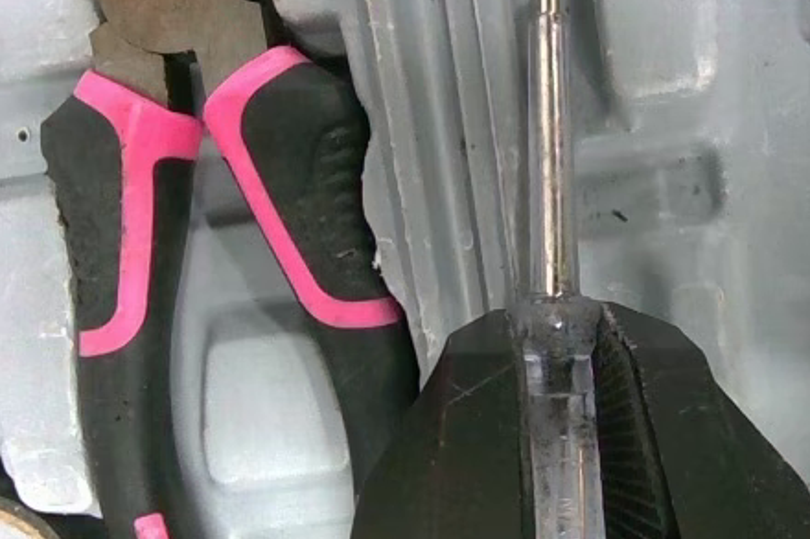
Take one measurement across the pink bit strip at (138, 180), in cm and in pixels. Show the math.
Actual size ≈ 3.4 cm
Endpoints: (137, 95), (142, 323)
Size in pixels = sqrt((142 - 137)^2 + (323 - 95)^2) = 228 px
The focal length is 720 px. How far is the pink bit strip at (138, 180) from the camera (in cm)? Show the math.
Distance = focal length * actual size / size in pixels = 720 * 3.4 / 228 = 10.7 cm
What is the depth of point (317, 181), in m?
0.106
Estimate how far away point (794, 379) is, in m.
0.115
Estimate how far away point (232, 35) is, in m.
0.105
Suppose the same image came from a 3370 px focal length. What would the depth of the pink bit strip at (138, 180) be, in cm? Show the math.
Distance = focal length * actual size / size in pixels = 3370 * 3.4 / 228 = 50.3 cm
